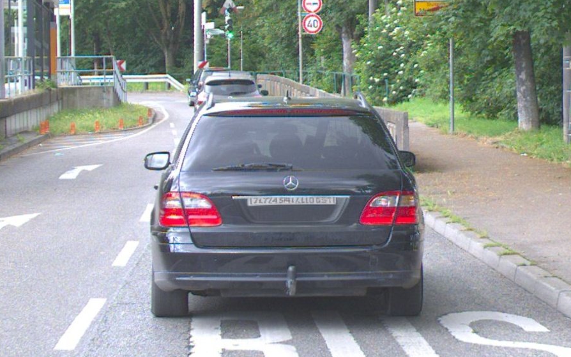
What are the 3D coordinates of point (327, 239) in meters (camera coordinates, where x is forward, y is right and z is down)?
(13.05, 0.25, 0.36)

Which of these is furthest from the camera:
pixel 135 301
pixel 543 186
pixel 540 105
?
pixel 540 105

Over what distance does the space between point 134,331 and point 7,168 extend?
2203 centimetres

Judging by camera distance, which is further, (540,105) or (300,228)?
(540,105)

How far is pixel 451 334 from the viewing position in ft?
45.9

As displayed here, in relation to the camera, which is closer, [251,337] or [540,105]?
[251,337]

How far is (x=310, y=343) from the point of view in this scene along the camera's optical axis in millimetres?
13220

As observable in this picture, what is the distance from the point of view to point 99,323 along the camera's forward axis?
46.7 feet

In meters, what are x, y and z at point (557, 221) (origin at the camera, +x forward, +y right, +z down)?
(21.84, 2.73, 0.43)

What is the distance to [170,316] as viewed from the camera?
549 inches

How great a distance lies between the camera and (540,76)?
4179cm

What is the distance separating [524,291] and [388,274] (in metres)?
3.75

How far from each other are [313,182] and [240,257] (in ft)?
2.06

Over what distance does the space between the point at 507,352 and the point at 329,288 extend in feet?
3.68

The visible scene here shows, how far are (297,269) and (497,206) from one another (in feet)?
38.6

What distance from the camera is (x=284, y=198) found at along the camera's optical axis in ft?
42.8

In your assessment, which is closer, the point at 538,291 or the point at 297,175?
the point at 297,175

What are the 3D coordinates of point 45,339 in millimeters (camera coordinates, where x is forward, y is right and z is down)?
(13503, -1473, 978)

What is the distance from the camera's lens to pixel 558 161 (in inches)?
1325

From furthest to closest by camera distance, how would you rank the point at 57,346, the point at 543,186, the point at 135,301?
the point at 543,186 → the point at 135,301 → the point at 57,346

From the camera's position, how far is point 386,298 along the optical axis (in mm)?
13396

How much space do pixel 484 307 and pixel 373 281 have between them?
258 centimetres

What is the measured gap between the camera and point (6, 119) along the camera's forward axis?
4227cm
